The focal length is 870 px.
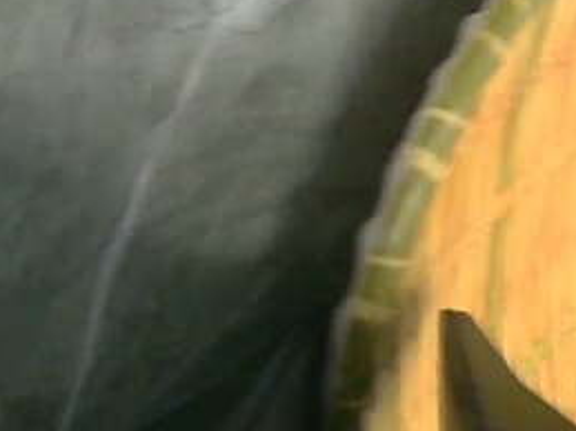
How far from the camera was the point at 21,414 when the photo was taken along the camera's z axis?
0.116 metres

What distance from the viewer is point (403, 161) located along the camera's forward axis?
12.3cm

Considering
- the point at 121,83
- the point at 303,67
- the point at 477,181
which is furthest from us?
the point at 477,181

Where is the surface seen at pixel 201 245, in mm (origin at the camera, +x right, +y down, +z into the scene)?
(-12, 4, 130)

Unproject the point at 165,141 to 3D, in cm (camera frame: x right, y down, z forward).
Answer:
(-1.6, -1.0, 11.9)

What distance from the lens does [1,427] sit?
11.5 centimetres

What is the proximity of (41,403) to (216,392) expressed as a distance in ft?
0.089

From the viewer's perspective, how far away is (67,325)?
117 mm

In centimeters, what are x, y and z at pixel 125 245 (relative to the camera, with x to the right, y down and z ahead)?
(-2.1, 0.4, 12.0)

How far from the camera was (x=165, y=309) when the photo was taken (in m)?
0.129

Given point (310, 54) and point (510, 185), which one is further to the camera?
point (510, 185)

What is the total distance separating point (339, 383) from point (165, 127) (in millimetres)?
45

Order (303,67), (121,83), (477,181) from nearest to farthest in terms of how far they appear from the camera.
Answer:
1. (121,83)
2. (303,67)
3. (477,181)

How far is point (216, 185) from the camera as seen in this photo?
12.8cm

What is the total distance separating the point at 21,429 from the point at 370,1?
0.081 meters

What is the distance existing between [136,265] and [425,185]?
0.041 metres

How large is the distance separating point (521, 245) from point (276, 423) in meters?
0.094

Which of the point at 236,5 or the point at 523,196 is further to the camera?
the point at 523,196

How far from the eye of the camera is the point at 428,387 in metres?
0.164

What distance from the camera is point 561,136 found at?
0.172 metres

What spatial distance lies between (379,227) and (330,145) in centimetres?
2.4

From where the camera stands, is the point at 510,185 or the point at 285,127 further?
the point at 510,185

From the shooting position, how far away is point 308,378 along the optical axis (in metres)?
0.122
